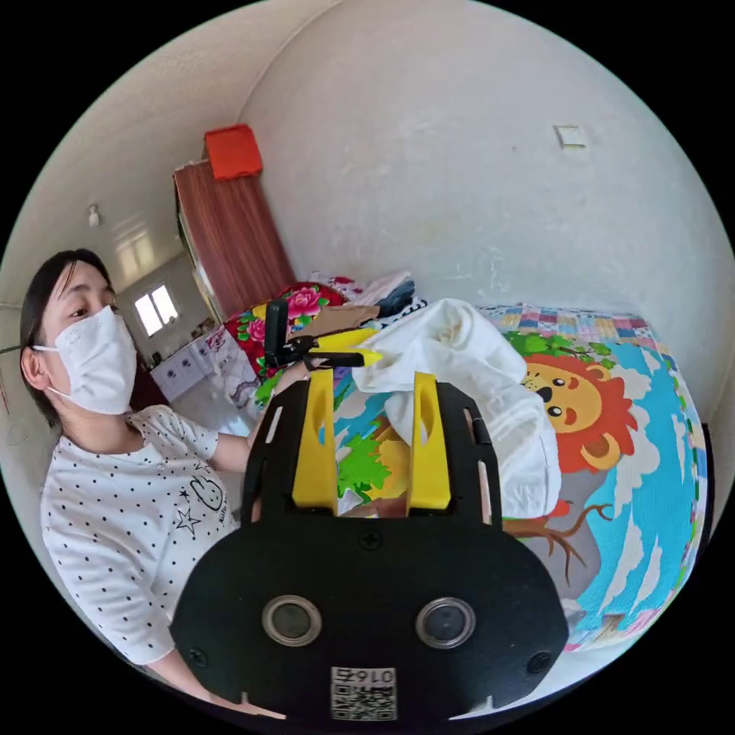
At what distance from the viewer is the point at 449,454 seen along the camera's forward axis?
0.237 feet

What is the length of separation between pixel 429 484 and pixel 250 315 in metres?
1.674

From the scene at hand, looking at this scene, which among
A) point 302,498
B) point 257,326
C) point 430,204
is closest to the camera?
point 302,498

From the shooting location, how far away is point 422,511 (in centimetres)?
6.0

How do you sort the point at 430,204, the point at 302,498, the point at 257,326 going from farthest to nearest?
the point at 257,326 → the point at 430,204 → the point at 302,498

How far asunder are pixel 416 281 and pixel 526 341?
84.4 cm

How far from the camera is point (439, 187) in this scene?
0.877 meters

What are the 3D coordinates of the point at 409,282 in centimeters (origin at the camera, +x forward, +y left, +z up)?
(124.7, -23.8, 56.6)

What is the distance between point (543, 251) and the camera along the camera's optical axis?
780mm

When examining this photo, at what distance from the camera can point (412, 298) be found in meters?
1.282

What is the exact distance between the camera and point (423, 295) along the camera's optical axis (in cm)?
140.3

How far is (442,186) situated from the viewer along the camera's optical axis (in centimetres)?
86.3

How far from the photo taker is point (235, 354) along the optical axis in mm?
1243

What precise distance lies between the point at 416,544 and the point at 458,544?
11 mm

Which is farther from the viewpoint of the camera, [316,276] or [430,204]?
[316,276]

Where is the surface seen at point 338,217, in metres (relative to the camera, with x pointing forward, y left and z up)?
(1.267, 0.221, 1.094)

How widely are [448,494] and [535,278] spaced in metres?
1.319

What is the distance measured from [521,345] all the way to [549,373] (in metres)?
0.212

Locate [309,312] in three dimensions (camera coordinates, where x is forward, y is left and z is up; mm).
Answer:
(1396, 412, 417)

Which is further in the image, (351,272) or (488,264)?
(351,272)

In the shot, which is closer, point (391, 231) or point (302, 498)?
point (302, 498)

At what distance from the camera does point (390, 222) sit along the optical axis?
116.4 cm

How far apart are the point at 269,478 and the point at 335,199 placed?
165.3 centimetres
